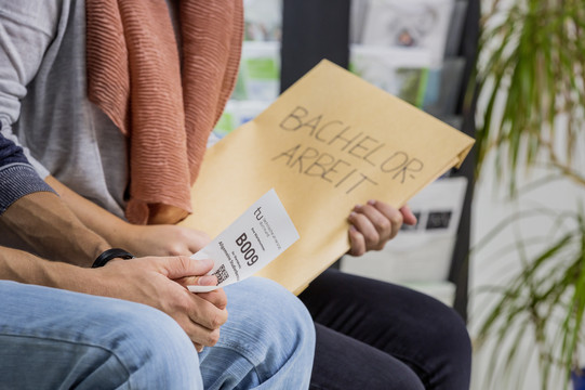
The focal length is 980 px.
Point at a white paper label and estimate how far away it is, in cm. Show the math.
Position in the image: (249, 243)
Edge pixels: (191, 290), (286, 210)
Apparent span = sqrt((286 - 191)**2 + (290 - 210)**2) = 124 px
Physical span ~ 13.9 cm
Depth = focal length * physical span / apparent span = 980 * 13.9 / 124 = 109.9 cm
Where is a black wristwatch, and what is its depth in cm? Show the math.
Position in the image: (111, 256)
Edge pixels: (93, 262), (133, 255)
Apparent span = sqrt((133 - 93)**2 + (262 - 255)**2) = 41 px
Physical span ~ 4.9 cm
Depth = focal length * physical span / apparent span = 980 * 4.9 / 41 = 117.1 cm
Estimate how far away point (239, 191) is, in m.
1.429
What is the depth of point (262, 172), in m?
1.457
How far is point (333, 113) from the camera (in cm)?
151.0
